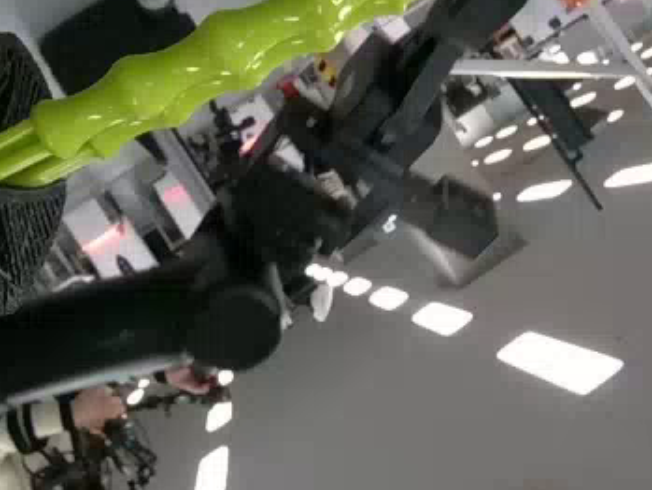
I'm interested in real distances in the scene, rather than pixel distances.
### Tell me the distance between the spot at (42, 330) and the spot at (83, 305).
approximately 1.3 in

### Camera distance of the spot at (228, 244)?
approximately 20.7 in

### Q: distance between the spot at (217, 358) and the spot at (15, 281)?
approximately 13.6 in

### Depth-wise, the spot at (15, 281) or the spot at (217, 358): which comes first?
the spot at (15, 281)

